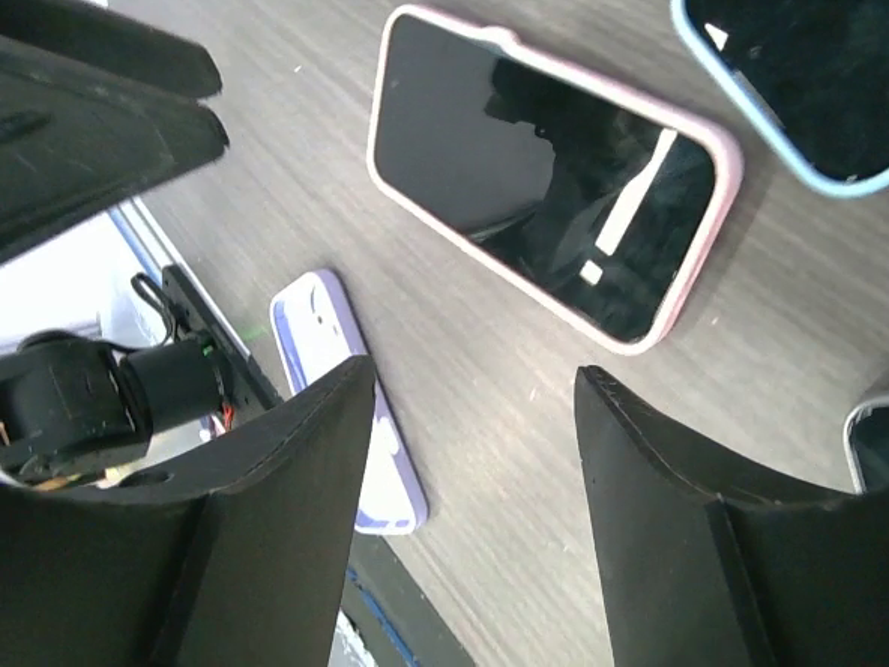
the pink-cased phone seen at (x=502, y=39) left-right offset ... 0.9 cm to the right
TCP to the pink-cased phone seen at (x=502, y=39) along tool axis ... 11.3 cm
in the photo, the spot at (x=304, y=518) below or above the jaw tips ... below
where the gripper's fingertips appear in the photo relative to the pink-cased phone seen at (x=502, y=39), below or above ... below
